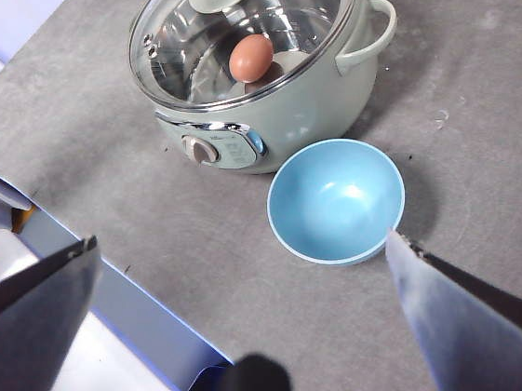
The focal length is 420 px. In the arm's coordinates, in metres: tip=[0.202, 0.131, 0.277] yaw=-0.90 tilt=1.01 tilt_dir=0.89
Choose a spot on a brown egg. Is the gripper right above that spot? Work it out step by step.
Brown egg: at (250, 56)
Where the gripper would land: (352, 377)
Error right in the image ~ -0.054 m
Error up in the image ~ 0.296 m
Image right, in the arm's axes = (cos(yaw), sin(yaw)) = (cos(-0.90), sin(-0.90)) = (0.622, -0.783)
Image up, in the arm's axes = (-sin(yaw), cos(yaw)) = (0.783, 0.622)
Move = error right * image right + error up * image up = -0.054 * (0.622, -0.783) + 0.296 * (0.783, 0.622) = (0.198, 0.226) m
Target = tip + move = (0.202, 0.131) + (0.198, 0.226) = (0.400, 0.357) m
Length of the move = sqrt(0.198**2 + 0.226**2) = 0.300 m
Lined up (within 0.02 m)? 0.300 >= 0.02, so no
